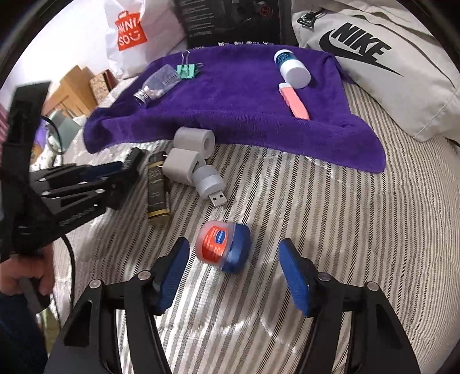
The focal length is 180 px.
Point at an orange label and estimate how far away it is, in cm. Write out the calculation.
Position in the image: (214, 242)
Edge pixels: (209, 261), (219, 227)
Size in pixels = sqrt((219 - 209)^2 + (261 - 227)^2) = 35 px
Actual size: about 2.5 cm
Distance from the camera = focal length * actual size / size in pixels = 180 * 2.5 / 35 = 12.9 cm
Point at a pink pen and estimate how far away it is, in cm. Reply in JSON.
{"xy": [297, 108], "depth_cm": 16.5}
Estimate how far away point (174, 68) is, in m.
0.268
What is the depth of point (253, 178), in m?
0.156
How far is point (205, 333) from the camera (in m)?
0.105
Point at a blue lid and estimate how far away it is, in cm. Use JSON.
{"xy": [240, 247], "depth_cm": 11.4}
